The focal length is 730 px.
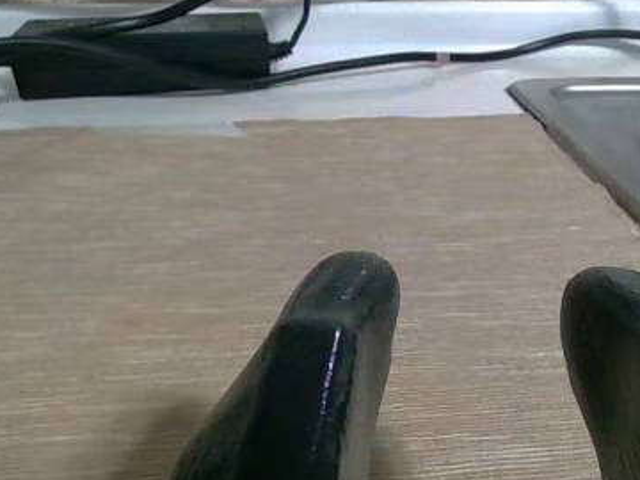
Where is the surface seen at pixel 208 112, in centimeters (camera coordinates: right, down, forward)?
(-5.7, -6.6, 38.2)

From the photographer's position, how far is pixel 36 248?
25.4 centimetres

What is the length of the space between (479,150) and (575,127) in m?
0.063

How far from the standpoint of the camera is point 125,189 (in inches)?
11.71

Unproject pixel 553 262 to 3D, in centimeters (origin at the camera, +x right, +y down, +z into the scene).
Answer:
(7.9, 0.8, 23.4)

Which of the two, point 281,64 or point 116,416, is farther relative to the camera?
point 281,64

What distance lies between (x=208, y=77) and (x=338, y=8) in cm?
10.8

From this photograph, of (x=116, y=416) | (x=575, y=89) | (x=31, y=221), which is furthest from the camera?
(x=575, y=89)

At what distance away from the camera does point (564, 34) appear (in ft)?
1.542

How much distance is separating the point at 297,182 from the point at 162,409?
0.143 m

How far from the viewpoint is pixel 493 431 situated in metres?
0.159

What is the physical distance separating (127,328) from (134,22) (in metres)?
0.252

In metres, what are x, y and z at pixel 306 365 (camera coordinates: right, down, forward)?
(-0.001, 0.013, 0.073)

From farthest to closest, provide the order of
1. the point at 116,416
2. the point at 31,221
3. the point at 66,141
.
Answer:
the point at 66,141, the point at 31,221, the point at 116,416

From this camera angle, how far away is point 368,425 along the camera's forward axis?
82mm

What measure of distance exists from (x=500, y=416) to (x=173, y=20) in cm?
33.2

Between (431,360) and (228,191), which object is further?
(228,191)

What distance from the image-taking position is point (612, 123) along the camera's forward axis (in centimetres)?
36.1

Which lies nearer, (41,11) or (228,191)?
(228,191)

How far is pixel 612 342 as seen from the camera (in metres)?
0.080

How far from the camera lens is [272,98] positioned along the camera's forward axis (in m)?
0.402

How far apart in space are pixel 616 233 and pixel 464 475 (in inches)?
5.48

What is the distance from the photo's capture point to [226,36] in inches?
16.22
